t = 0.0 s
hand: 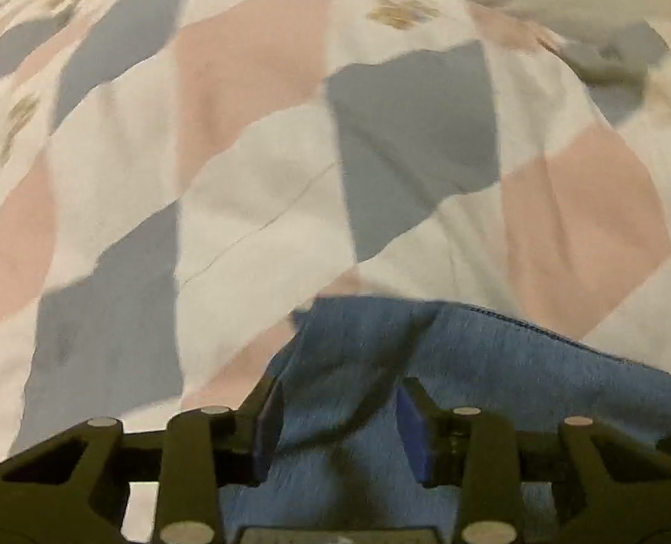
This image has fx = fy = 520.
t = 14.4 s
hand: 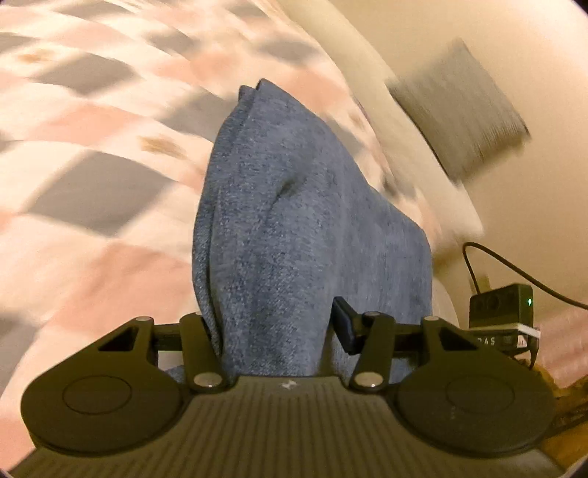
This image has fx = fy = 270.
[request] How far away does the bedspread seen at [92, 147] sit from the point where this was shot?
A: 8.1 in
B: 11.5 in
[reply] B
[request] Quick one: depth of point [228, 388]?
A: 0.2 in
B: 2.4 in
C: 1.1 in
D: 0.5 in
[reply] B
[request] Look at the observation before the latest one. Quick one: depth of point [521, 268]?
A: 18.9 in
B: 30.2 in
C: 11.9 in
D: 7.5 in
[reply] C
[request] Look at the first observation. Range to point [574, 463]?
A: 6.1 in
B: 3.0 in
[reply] B
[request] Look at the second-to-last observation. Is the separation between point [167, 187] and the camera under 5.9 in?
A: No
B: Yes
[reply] A
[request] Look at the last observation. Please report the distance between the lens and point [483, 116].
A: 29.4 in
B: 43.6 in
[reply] A
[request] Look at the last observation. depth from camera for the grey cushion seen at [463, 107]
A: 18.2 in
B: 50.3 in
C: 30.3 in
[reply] C
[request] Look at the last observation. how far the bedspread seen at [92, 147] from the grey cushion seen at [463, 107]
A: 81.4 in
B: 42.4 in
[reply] B
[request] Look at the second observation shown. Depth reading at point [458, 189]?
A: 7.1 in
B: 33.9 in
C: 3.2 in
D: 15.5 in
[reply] B
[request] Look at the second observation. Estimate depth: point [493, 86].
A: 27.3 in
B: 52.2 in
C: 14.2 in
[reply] A
